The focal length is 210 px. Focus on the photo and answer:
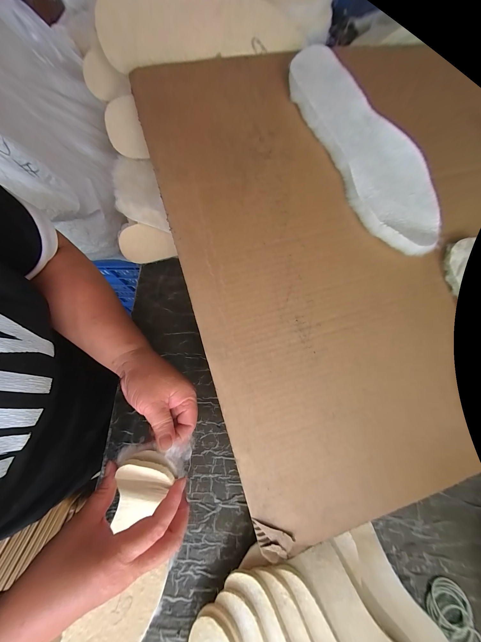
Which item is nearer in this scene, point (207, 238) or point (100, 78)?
point (207, 238)

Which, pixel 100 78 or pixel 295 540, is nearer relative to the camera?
pixel 295 540

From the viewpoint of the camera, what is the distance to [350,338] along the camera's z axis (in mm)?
270

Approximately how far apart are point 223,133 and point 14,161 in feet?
1.399

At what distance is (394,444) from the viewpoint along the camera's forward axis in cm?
26.7

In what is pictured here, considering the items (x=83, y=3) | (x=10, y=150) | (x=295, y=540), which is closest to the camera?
(x=295, y=540)

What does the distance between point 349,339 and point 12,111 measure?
68.5 centimetres

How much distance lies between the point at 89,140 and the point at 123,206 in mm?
275

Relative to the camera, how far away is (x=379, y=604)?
24.8cm

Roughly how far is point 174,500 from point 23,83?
727 mm

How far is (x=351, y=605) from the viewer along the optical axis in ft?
0.753

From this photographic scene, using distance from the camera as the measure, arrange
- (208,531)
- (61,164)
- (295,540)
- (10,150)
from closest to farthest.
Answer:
(295,540)
(208,531)
(10,150)
(61,164)

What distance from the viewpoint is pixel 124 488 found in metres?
0.239

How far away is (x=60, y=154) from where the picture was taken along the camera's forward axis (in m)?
0.430

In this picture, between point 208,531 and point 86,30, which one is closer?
point 208,531

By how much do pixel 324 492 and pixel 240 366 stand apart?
0.601 ft

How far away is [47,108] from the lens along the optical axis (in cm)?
42.3

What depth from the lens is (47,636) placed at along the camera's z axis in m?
0.165

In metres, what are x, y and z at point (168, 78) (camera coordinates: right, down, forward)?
(-0.086, -0.291, 0.255)

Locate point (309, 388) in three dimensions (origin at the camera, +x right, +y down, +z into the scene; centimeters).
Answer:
(8.5, 8.3, 26.1)

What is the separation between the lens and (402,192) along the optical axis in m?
0.267

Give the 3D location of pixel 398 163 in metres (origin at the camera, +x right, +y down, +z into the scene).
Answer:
(0.198, -0.197, 0.266)

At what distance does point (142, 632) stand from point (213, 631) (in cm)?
8.1
